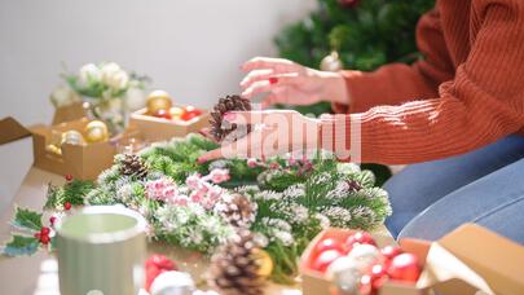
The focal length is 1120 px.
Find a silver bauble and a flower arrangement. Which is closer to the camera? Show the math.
Silver bauble: pixel (171, 294), depth: about 101.6 cm
Flower arrangement: pixel (104, 92), depth: about 164.7 cm
Comparison: 101.6 < 164.7
Closer to the camera: silver bauble
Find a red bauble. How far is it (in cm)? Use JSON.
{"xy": [157, 268], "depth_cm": 107.5}
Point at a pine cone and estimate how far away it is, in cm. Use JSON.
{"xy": [237, 271], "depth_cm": 102.9}
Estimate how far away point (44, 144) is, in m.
1.51
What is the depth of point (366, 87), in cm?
164.5
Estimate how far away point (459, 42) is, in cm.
154.0
